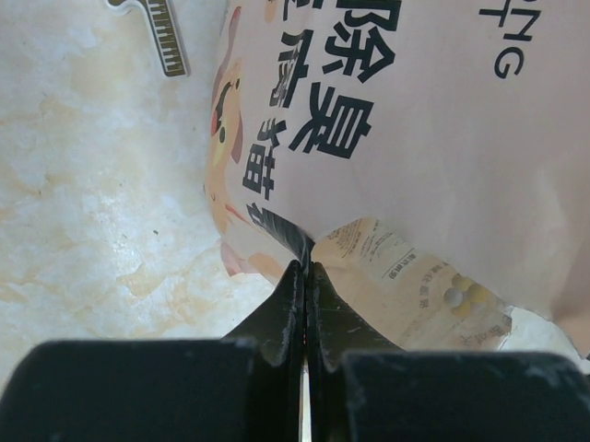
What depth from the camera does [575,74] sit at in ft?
0.376

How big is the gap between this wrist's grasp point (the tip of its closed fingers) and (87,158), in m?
0.260

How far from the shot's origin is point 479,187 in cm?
12.4

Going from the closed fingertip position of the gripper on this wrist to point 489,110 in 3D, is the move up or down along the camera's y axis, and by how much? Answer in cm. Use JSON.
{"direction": "up", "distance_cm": 5.4}

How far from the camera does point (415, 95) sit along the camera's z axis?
0.135 m

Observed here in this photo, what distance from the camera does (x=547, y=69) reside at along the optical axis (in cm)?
11.8

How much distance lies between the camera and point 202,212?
34.9cm

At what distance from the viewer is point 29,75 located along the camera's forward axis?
309mm

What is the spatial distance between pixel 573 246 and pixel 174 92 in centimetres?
29.5

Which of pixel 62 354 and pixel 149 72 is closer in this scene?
pixel 62 354

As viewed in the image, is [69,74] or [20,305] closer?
[69,74]

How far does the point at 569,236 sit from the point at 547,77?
0.158 feet

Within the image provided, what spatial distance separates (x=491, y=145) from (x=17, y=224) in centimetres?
36.6

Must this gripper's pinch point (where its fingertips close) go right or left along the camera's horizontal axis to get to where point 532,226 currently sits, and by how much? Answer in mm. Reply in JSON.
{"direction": "right", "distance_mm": 67}

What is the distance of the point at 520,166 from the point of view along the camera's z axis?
0.389 ft

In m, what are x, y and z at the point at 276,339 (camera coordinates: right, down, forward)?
(-0.004, 0.024, 0.079)

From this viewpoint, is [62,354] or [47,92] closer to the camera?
[62,354]

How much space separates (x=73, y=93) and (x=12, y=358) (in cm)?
24.9

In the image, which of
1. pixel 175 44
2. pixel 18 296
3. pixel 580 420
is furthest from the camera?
pixel 18 296

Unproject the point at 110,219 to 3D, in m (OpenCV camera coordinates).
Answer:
(-0.158, -0.001, 0.344)

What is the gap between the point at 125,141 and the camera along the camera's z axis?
0.328 m

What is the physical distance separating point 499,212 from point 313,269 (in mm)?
61

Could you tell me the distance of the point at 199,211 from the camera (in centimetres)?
34.9

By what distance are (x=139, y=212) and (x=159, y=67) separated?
4.72 inches

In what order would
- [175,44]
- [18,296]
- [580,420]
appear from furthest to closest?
[18,296] → [175,44] → [580,420]

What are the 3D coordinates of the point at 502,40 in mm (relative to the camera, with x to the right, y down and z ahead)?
(67, -58, 125)

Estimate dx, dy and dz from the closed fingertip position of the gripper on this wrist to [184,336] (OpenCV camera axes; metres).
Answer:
(-0.109, 0.090, 0.231)
